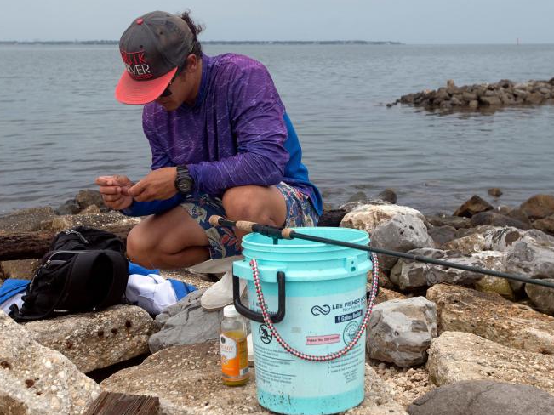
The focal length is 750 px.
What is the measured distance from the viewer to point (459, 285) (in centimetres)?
555

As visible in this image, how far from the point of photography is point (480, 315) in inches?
190

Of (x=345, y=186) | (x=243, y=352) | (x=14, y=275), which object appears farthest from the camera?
(x=345, y=186)

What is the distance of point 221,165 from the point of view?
3.70 m

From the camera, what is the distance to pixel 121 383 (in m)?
3.48

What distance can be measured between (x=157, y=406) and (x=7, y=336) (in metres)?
0.72

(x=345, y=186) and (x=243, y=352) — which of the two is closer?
(x=243, y=352)

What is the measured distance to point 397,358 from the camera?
14.1ft

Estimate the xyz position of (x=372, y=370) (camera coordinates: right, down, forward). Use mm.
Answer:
(440, 751, 3478)

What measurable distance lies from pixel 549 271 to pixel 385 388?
2941 millimetres

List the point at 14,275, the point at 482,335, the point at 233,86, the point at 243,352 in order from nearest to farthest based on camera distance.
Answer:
the point at 243,352, the point at 233,86, the point at 482,335, the point at 14,275

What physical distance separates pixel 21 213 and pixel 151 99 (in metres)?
5.78

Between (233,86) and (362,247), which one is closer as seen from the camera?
(362,247)

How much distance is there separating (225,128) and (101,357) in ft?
4.97

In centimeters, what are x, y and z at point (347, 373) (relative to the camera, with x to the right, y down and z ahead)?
(27, 63, 288)

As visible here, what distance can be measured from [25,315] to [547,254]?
12.5ft

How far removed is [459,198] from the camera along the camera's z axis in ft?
38.6

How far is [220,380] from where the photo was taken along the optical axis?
3.36 metres

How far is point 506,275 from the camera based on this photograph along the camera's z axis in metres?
2.80

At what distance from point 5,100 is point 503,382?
2810 cm

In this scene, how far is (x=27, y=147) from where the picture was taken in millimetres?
16811

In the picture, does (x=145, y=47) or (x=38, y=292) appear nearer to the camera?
(x=145, y=47)

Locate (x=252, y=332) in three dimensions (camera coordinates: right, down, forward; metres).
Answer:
(-0.10, 0.49, 2.94)
